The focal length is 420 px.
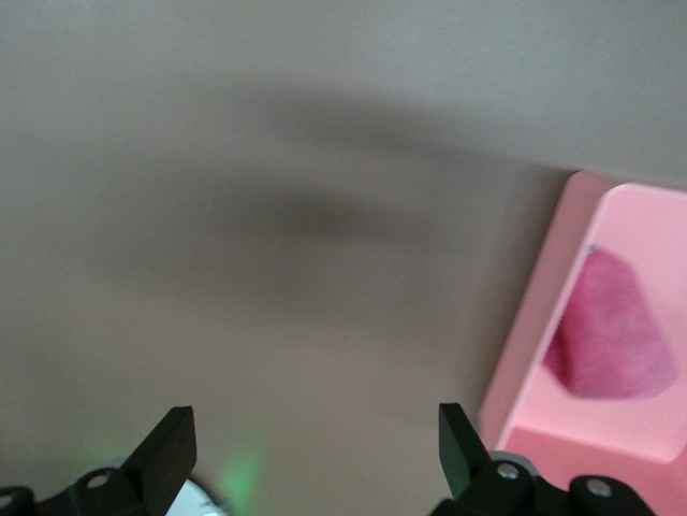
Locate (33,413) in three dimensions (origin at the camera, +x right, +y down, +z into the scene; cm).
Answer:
(-47.8, 23.5, 63.0)

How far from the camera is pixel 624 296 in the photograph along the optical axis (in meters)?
0.398

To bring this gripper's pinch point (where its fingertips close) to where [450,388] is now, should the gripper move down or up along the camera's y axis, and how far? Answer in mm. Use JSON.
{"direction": "down", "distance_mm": 91}

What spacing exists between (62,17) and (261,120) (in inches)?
8.47

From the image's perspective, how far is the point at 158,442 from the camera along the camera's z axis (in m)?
0.123

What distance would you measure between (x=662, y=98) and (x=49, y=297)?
27.56 inches

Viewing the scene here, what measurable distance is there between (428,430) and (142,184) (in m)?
0.443

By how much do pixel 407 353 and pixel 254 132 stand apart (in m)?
0.289

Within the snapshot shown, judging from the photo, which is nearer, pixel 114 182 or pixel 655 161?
pixel 655 161

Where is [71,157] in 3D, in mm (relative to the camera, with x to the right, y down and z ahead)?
(-303, -113, 454)

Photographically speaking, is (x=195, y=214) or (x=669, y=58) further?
(x=195, y=214)

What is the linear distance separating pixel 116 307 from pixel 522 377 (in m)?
0.476

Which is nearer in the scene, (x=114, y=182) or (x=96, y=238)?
(x=114, y=182)

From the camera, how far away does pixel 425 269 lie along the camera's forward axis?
433mm

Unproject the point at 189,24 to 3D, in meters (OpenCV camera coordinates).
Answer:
(-0.145, -0.217, 0.380)

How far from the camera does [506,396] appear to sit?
1.319 feet

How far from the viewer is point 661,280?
39.3 cm

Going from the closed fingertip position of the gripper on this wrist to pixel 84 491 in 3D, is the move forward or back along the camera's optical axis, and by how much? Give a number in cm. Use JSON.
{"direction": "back", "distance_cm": 6.4}

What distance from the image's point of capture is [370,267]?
0.442 metres

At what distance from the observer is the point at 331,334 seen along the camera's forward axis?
484mm

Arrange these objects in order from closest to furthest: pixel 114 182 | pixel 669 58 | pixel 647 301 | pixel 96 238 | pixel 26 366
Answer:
1. pixel 669 58
2. pixel 647 301
3. pixel 114 182
4. pixel 96 238
5. pixel 26 366

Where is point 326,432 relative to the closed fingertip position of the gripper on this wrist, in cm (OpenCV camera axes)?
(-1.5, 16.6, 37.8)

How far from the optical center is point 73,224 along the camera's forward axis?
1.597 ft

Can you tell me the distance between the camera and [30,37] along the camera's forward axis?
0.411m

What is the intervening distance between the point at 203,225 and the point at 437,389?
1.075 feet

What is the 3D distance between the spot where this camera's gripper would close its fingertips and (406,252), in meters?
0.283

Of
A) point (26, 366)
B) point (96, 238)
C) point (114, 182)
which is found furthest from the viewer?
point (26, 366)
